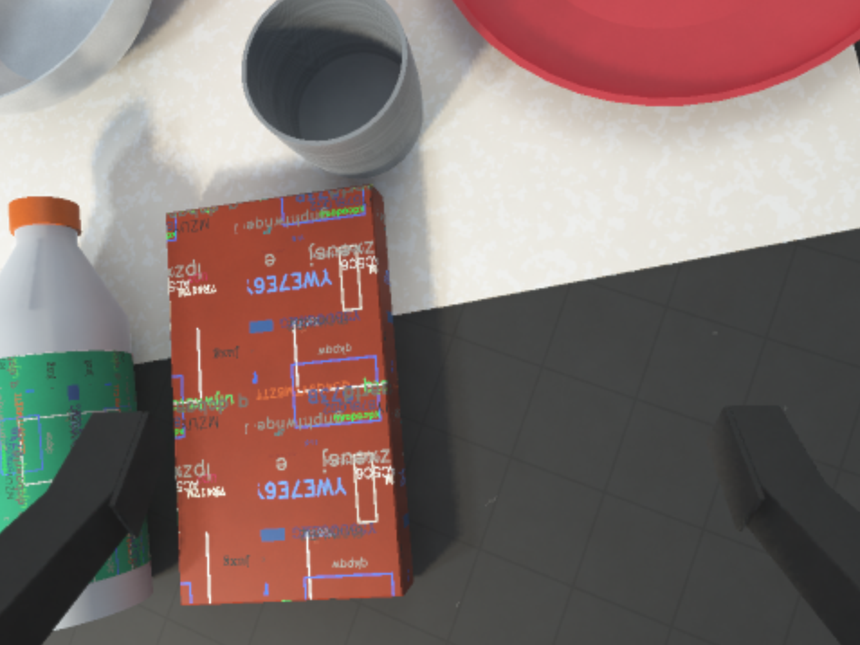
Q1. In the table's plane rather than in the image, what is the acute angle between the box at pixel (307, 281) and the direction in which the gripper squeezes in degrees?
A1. 85 degrees.

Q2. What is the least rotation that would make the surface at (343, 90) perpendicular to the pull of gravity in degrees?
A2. 0 degrees.

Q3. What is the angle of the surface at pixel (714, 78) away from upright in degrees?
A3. 69 degrees.

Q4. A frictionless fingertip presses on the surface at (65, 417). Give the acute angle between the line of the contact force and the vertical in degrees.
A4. 43 degrees.

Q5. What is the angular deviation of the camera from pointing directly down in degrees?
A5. 12 degrees.

